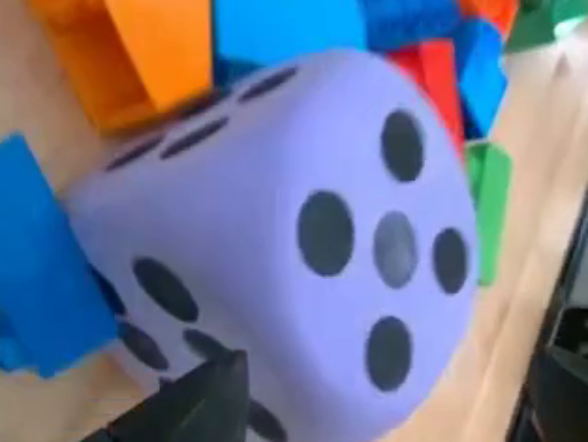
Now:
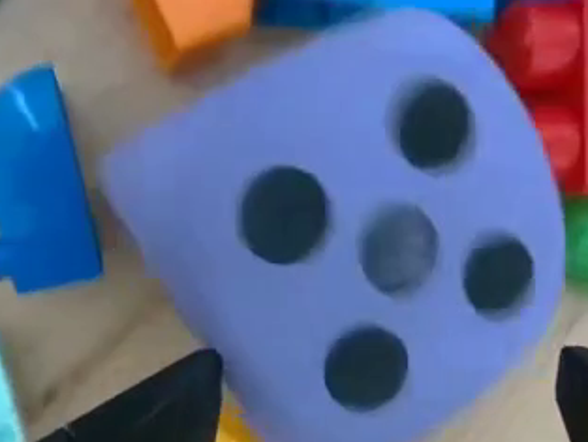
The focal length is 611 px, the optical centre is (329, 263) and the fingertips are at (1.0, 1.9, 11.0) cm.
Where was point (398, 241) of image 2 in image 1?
[395, 243]
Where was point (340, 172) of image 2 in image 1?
[356, 190]
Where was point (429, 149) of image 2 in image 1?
[404, 166]
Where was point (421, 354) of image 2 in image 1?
[420, 336]
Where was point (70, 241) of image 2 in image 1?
[78, 309]
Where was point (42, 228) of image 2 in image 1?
[47, 300]
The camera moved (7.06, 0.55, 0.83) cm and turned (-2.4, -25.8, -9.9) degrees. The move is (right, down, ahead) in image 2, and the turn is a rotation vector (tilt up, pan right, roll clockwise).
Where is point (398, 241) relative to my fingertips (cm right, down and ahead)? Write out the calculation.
Same point in image 1: (395, 243)
Lens distortion: small
With the camera's turn undone = (395, 243) rotated by (2.4, 25.8, 9.9) degrees = (715, 252)
Shift in x = 715 − 398 = 317 px
Pixels from centre = 715 − 329 = 386 px
Depth = (focal length × move right − pixels from centre × move ahead) / shift = (611 × 7.06 − 386 × 0.83) / 317 = (4313.66 − 320.38) / 317 = 3993.28 / 317 = 12.6 cm
Right of the camera = (x − centre x) × depth / focal length = (398 − 329) × 12.6 / 611 = 1.4 cm
Down from the camera = (y − centre y) × depth / focal length = (241 − 263) × 12.6 / 611 = -0.5 cm
From the fingertips = (right, down, depth) − fingertips = (1.4, -0.5, 12.6) − (1.0, 1.9, 11.0) = (0.4, -2.4, 1.6) cm
Between the fingers? no
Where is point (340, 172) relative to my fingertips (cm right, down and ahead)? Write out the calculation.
Same point in image 1: (356, 190)
Lens distortion: small
With the camera's turn undone = (356, 190) rotated by (2.4, 25.8, 9.9) degrees = (676, 184)
Shift in x = 676 − 340 = 336 px
Pixels from centre = 676 − 329 = 347 px
Depth = (focal length × move right − pixels from centre × move ahead) / shift = (611 × 7.06 − 347 × 0.83) / 336 = (4313.66 − 288.01) / 336 = 4025.65 / 336 = 12.0 cm
Right of the camera = (x − centre x) × depth / focal length = (340 − 329) × 12.0 / 611 = 0.2 cm
Down from the camera = (y − centre y) × depth / focal length = (172 − 263) × 12.0 / 611 = -1.8 cm
From the fingertips = (right, down, depth) − fingertips = (0.2, -1.8, 12.0) − (1.0, 1.9, 11.0) = (-0.8, -3.7, 1.0) cm
Between the fingers? no
